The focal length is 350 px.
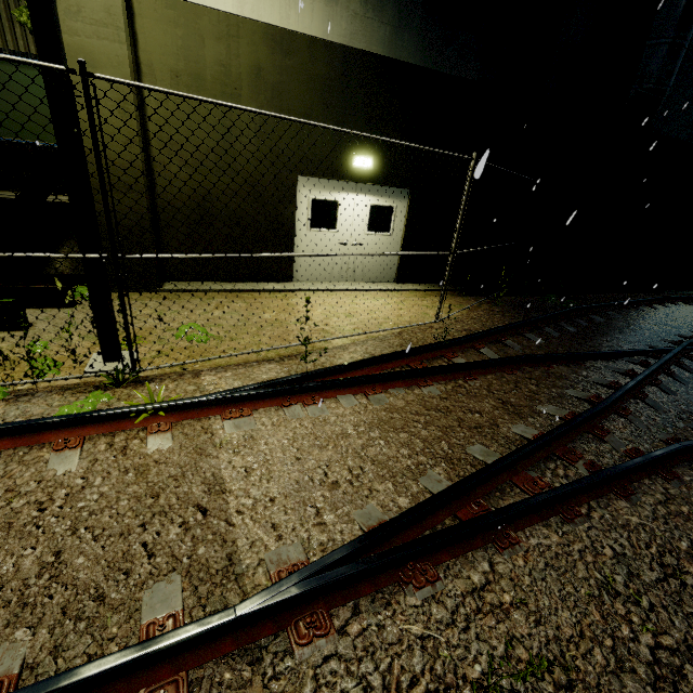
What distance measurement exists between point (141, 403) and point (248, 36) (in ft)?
23.2

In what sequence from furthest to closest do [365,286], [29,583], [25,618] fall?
[365,286] → [29,583] → [25,618]

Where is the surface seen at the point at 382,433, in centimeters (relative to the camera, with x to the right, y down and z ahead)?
(38, 91, 361)

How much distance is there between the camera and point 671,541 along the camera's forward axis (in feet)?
9.22

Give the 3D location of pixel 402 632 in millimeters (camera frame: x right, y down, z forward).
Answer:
(320, 1644, 1989)

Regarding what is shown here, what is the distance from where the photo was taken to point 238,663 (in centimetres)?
179

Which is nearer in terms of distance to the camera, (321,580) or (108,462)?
(321,580)

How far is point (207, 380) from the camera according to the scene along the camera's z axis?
426 cm

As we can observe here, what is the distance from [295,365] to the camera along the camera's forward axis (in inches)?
192

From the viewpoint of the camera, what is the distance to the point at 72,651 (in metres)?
1.76

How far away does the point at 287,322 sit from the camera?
664 cm

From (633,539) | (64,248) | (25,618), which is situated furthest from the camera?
(64,248)

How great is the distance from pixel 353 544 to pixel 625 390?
4.32 meters

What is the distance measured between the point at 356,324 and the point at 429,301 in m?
2.91

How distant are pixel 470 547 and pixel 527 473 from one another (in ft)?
3.65

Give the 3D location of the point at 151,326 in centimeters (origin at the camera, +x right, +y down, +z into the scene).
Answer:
(-328, -34, 581)

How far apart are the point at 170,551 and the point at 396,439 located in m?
2.15

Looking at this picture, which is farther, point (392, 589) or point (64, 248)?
point (64, 248)

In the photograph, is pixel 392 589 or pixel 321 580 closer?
pixel 321 580

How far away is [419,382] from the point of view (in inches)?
179

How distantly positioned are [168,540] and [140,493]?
532mm

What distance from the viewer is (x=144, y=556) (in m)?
2.24

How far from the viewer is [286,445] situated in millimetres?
3307
